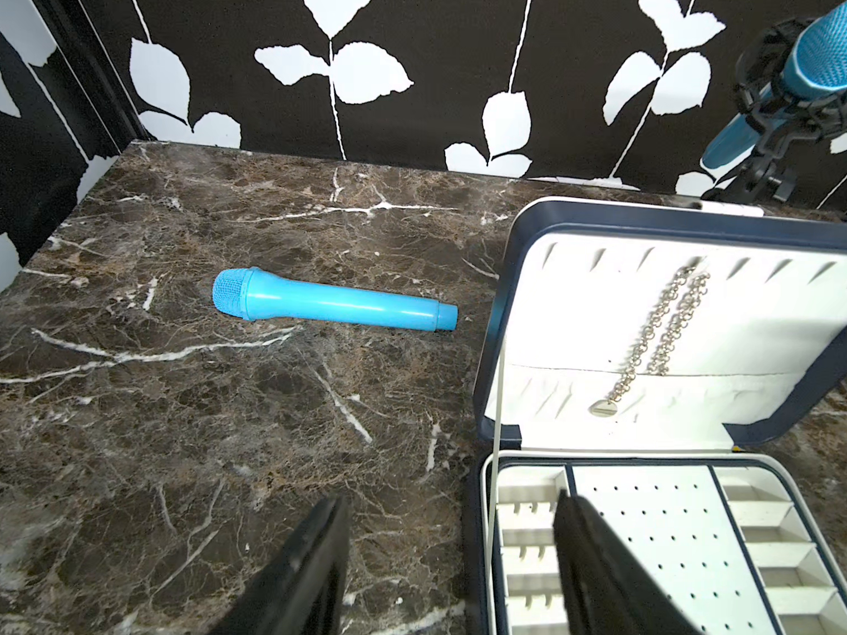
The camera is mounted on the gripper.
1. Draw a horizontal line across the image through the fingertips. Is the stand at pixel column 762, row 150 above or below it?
above
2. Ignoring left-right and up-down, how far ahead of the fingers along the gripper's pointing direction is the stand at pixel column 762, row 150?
24.2 cm
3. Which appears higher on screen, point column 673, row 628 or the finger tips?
the finger tips
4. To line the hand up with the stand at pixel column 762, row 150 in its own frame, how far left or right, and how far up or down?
23.9 cm right and 5.4 cm up
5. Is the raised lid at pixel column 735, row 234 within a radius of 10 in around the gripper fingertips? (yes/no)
yes
